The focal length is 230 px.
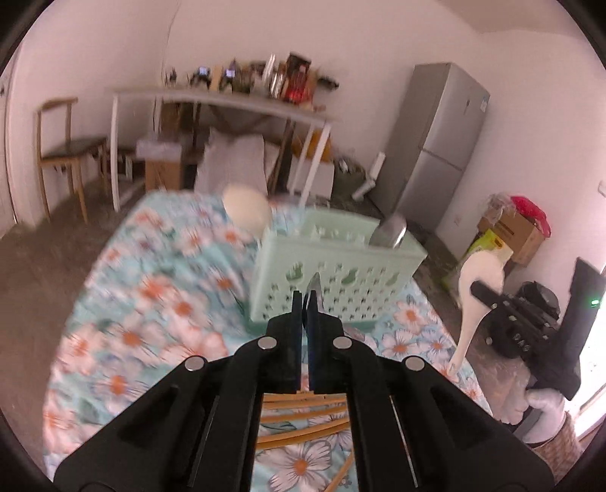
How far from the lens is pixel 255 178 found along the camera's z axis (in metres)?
1.545

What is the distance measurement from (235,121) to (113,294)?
198.6cm

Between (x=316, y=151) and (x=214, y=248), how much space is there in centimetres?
80.7

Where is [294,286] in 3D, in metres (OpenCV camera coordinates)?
(-0.011, 0.046, 0.230)

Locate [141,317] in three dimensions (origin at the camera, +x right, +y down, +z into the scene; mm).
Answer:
(-179, 84, 199)

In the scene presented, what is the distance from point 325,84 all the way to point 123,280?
2.112m

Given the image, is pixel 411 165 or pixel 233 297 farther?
pixel 411 165

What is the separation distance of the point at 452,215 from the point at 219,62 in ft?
8.979

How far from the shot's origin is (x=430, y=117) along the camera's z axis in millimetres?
1553

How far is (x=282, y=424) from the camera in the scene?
17.0 centimetres

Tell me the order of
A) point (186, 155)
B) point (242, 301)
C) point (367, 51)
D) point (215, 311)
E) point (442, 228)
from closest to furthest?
point (215, 311), point (242, 301), point (186, 155), point (367, 51), point (442, 228)

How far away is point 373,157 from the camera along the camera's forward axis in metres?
2.256

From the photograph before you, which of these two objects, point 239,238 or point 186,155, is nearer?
point 239,238

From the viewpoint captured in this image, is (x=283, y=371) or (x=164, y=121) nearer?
(x=283, y=371)

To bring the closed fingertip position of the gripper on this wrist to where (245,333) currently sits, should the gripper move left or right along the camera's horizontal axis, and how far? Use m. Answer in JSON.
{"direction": "left", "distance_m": 0.069}

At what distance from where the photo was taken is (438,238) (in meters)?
2.166

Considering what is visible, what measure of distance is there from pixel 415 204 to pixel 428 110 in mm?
888

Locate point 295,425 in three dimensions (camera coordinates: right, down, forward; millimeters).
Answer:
(-9, 178, 172)

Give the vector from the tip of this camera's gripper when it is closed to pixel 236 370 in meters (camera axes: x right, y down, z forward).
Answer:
(-0.021, 0.006, -0.068)

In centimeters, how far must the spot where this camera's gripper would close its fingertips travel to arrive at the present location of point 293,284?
9.8

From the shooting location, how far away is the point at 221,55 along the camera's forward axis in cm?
156.6

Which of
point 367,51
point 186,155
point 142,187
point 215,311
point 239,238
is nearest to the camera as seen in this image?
point 215,311

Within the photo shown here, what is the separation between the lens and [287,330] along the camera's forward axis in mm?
91

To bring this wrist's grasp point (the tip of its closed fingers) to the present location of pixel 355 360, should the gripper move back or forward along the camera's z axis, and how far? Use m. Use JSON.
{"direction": "back", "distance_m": 0.061}

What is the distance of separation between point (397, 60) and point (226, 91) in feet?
5.871

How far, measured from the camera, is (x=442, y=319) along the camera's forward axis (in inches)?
44.19

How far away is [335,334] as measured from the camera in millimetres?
87
